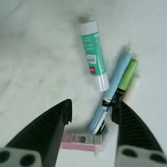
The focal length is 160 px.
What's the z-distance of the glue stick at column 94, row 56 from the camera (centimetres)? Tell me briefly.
Estimated at 18.0 centimeters.

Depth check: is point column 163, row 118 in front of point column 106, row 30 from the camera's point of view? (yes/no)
no

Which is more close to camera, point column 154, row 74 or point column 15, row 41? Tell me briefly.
Point column 15, row 41, I think.

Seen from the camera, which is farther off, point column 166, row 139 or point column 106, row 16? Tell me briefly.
Point column 166, row 139 is the farther one.

